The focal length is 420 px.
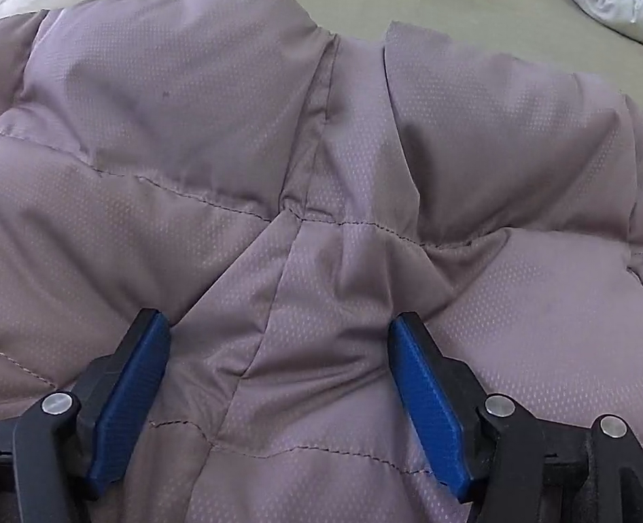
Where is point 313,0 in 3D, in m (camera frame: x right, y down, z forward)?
(-0.003, -0.217, 0.304)

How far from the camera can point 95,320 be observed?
105 mm

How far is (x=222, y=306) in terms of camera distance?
10.7cm

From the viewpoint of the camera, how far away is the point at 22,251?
3.89 inches

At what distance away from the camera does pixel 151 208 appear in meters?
0.114

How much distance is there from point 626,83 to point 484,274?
0.344 m

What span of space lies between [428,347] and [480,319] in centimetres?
2.8

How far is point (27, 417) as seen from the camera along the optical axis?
0.060 m

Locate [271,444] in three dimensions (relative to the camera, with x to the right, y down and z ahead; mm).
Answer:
(-11, 44, 94)

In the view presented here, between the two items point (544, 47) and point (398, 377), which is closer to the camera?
point (398, 377)

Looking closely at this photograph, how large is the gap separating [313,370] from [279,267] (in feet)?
0.093

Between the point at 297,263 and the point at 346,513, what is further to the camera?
the point at 297,263

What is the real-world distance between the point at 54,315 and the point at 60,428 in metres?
0.049

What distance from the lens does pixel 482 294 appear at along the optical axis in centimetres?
11.9

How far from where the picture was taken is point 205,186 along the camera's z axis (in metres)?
0.123

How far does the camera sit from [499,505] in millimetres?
52

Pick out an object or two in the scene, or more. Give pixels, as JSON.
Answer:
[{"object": "mauve quilted jacket", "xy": [291, 201]}]
